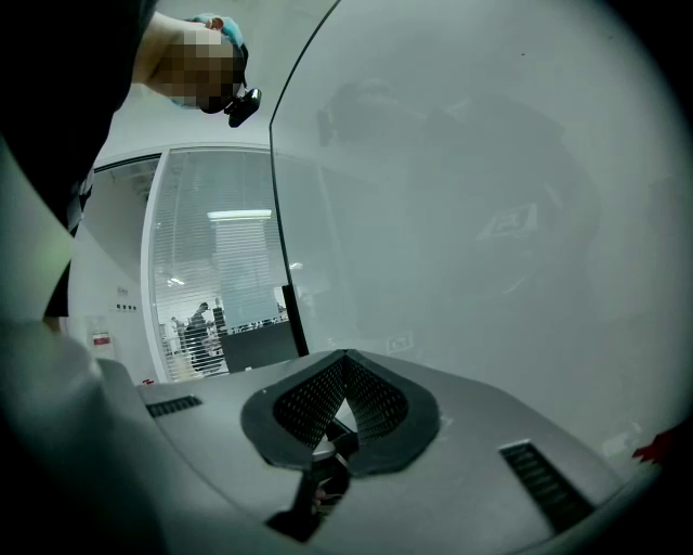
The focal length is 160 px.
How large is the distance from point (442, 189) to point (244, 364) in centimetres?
104.5

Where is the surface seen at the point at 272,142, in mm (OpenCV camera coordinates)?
(-220, -383, 379)

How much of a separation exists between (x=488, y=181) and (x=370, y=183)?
96 mm

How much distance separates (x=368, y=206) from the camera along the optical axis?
0.474 ft

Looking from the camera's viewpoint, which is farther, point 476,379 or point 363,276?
point 363,276

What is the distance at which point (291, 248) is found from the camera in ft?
1.04

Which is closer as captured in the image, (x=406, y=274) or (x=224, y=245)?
(x=406, y=274)

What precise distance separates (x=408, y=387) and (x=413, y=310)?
6.7 cm

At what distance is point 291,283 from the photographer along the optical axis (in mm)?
342

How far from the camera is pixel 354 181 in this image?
0.15m

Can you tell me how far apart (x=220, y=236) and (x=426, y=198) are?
106.4cm

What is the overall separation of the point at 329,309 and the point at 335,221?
119mm

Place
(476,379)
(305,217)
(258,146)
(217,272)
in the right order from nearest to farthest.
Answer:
(476,379)
(305,217)
(217,272)
(258,146)

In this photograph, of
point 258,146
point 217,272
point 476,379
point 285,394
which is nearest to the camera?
point 285,394

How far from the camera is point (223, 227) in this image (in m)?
0.81

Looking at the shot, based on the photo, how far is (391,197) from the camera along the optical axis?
124 millimetres

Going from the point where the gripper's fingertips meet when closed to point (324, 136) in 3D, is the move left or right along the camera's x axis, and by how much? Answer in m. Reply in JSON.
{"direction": "left", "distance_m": 0.025}

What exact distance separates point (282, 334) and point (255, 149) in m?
1.30

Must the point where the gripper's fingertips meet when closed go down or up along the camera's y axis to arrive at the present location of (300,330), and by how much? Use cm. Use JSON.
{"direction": "down", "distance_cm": 6.8}

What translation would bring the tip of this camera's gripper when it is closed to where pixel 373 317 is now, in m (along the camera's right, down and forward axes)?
(0.032, -0.010, 0.054)

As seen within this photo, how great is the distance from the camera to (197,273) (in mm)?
707

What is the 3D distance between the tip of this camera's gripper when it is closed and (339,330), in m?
0.11

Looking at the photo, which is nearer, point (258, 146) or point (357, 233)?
point (357, 233)

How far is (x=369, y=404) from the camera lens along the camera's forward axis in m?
0.08

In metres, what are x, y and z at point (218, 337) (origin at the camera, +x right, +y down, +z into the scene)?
(-0.687, 0.339, 0.706)

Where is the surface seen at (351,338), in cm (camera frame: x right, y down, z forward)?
(0.4, 8.1, 19.5)

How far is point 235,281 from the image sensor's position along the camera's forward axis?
0.81 meters
